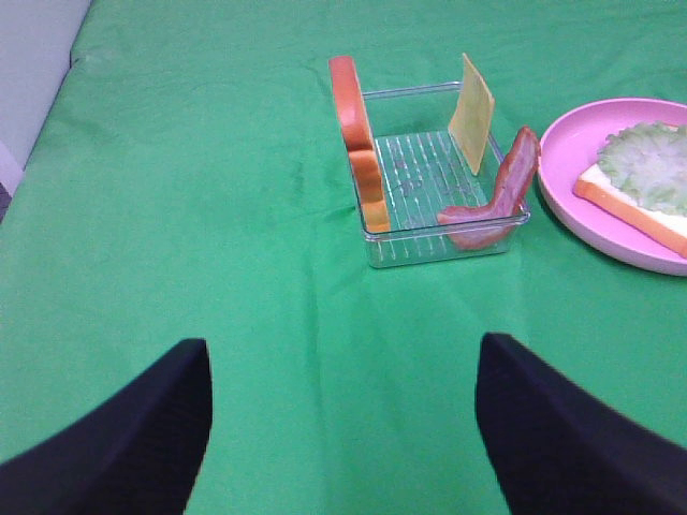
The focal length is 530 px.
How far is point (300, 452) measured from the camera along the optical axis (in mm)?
350

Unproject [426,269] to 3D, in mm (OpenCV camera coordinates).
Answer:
(71, 30, 443)

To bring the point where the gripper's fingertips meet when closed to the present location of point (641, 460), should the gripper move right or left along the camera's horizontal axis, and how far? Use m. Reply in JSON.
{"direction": "right", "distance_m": 0.040}

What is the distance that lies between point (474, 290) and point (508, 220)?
0.06 metres

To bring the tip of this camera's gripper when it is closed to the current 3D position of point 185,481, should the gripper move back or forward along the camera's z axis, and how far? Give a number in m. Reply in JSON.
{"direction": "back", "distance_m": 0.018}

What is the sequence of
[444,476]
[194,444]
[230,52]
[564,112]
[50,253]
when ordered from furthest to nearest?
[230,52], [564,112], [50,253], [444,476], [194,444]

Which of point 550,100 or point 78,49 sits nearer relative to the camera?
point 550,100

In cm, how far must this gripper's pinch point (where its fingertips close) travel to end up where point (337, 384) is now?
27.0

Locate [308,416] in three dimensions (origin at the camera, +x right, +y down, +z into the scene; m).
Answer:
(-0.023, 0.126, 0.365)

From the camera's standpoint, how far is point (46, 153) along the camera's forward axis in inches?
22.16

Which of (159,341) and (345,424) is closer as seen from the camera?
(345,424)

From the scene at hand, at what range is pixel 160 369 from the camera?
0.10m

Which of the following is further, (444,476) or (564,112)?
(564,112)

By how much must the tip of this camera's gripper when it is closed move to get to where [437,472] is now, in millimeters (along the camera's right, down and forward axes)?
(61, 120, 218)

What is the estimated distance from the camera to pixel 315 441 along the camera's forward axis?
354 mm

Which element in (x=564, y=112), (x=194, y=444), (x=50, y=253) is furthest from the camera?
(x=564, y=112)

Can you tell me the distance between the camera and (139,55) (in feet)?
2.25

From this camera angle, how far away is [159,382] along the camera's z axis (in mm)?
94

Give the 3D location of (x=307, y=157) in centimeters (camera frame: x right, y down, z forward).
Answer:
(-3.5, -7.9, 54.4)

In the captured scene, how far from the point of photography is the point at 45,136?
0.58 meters

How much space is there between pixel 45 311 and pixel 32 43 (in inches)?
13.44

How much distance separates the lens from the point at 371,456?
34.6 centimetres

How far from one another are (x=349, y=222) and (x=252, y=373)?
163 mm

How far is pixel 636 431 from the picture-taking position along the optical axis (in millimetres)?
79

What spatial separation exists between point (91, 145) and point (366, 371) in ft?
1.29

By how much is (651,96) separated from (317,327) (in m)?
0.46

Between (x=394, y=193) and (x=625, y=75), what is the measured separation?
0.33 metres
